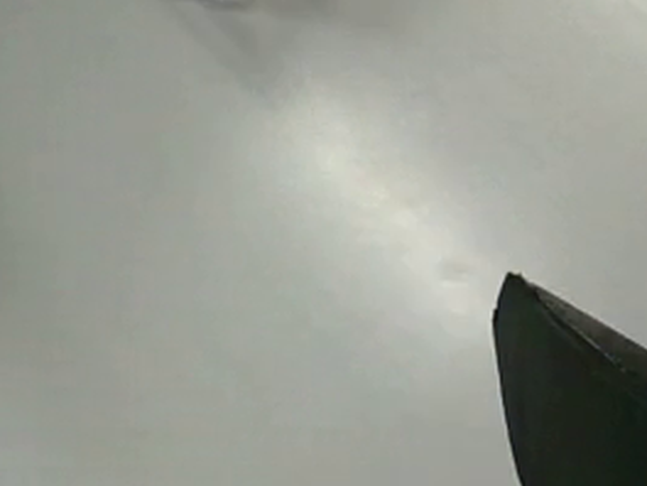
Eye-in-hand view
Query: what is distance of the spot at x=263, y=217 to the camera
a. 0.232 m
b. 0.422 m
Result: b
Query: If you measured straight from the spot at x=324, y=153 to the spot at x=194, y=460 with a ruler, what would you get?
a. 0.073 m
b. 0.152 m
Result: b
Query: Would the spot at x=390, y=393 be more than 0.7 m from the camera in this shot?
a. Yes
b. No
Result: b
Query: What's the camera's distance to the spot at x=72, y=428?
a. 0.146 m
b. 0.080 m
c. 0.478 m
d. 0.264 m
Result: c
Query: How far is the spot at x=324, y=153 from where the picture was taken?
a. 0.407 m
b. 4.257 m
c. 1.947 m
d. 0.890 m
Result: a
Query: At what distance from the camera does the spot at x=194, y=460 appear?
a. 0.233 m
b. 0.829 m
c. 0.440 m
d. 1.563 m
Result: c
Query: I'm checking: the spot at x=356, y=401 further than 0.2 m from the camera?
a. No
b. Yes
Result: b
Query: i need the depth for the spot at x=155, y=141
a. 1.620 m
b. 0.454 m
c. 0.240 m
d. 0.857 m
Result: b
